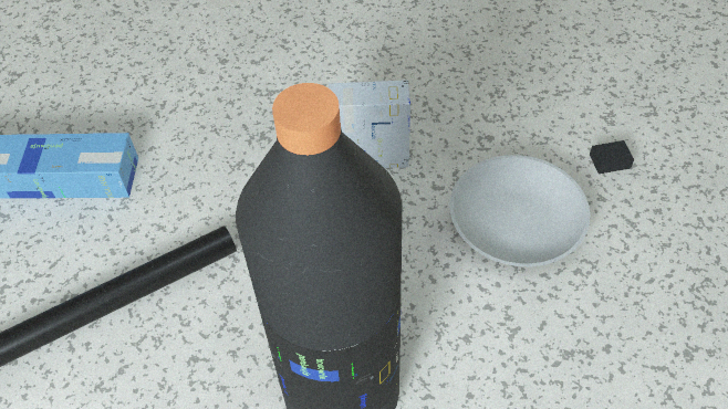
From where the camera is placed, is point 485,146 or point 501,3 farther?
point 501,3

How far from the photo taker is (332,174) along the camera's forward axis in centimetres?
37.0

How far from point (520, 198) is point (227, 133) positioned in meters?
0.28

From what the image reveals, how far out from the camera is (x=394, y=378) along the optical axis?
1.788 ft

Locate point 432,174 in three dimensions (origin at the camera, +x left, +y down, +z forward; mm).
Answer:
(-62, -28, 724)

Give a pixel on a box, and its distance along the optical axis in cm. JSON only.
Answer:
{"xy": [35, 166], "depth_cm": 69.4}

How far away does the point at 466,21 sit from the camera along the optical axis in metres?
0.84

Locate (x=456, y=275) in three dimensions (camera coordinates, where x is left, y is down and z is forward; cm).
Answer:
(-7.6, 5.9, 66.1)

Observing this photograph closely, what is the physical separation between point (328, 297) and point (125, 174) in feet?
1.20

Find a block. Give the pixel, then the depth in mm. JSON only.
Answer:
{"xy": [611, 157], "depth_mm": 713}

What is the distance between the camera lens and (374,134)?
0.69 m

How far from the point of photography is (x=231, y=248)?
663mm

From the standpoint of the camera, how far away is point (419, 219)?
69.5 centimetres

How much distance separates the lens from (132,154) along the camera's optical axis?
0.72 meters

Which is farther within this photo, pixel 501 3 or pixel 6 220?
pixel 501 3

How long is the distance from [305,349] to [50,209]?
0.37 m

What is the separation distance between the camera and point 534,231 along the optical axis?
67.9 centimetres

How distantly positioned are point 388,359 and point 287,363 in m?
0.07

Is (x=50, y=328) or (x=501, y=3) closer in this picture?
(x=50, y=328)
